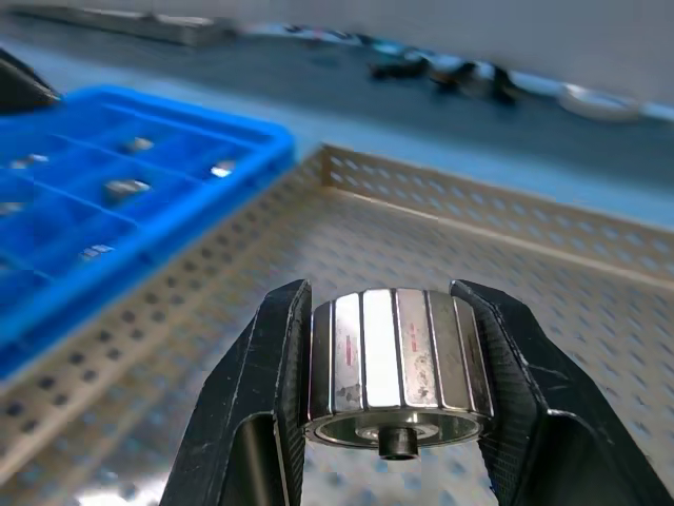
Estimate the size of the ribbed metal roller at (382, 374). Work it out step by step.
Real size ≈ 3.2 cm
Endpoints: (308, 374), (484, 374)
Apparent size = 484 − 308 = 176 px
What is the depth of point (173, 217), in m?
0.236
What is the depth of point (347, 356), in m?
0.074
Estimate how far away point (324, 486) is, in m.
0.172
